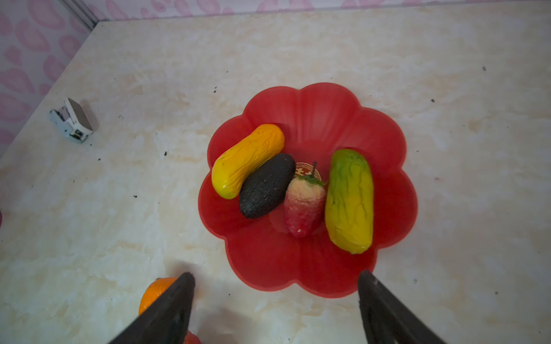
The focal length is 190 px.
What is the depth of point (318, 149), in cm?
29.1
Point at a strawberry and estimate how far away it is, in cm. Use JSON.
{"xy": [305, 196], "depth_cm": 21.8}
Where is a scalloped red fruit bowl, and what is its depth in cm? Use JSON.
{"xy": [320, 116], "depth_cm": 28.4}
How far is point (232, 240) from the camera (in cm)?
22.2
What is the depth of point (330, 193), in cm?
21.1
